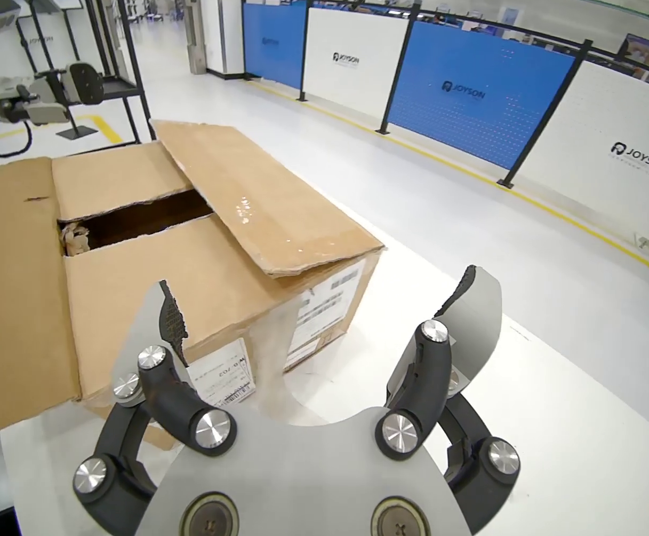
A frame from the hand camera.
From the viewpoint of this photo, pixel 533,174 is 7.1 feet away.
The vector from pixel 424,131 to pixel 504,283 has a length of 6.4 feet.
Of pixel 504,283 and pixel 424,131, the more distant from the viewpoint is pixel 424,131.
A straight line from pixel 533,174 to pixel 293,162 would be 6.9 feet long.
